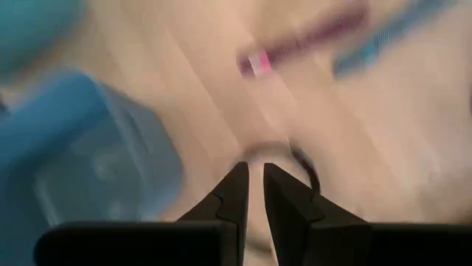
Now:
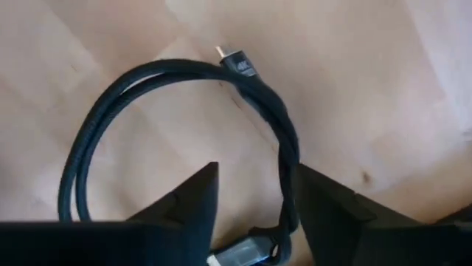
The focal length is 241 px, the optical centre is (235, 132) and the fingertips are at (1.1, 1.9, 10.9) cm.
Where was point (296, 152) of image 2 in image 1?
[318, 189]
